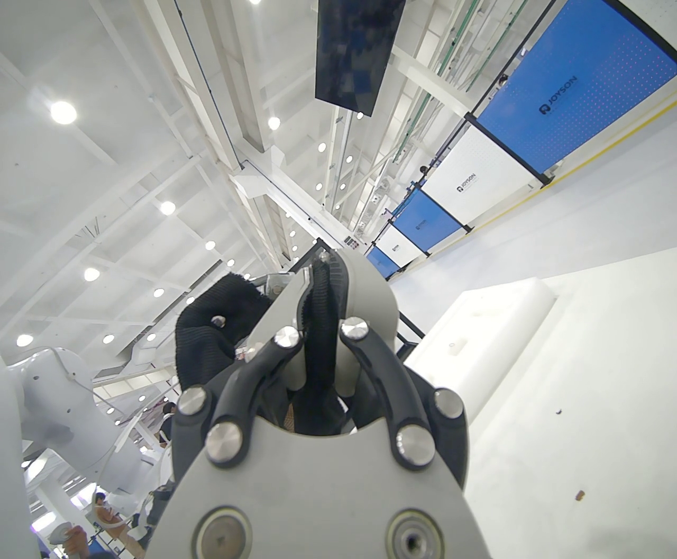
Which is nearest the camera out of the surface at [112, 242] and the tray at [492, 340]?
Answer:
the tray at [492, 340]
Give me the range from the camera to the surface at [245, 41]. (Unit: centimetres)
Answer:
approximately 227.6 cm
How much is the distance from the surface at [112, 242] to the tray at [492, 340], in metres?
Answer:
approximately 3.840 m
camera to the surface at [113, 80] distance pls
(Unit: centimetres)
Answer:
approximately 190.3 cm
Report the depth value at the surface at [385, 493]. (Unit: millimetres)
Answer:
approximately 52 mm
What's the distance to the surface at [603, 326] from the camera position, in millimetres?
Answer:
approximately 278 mm
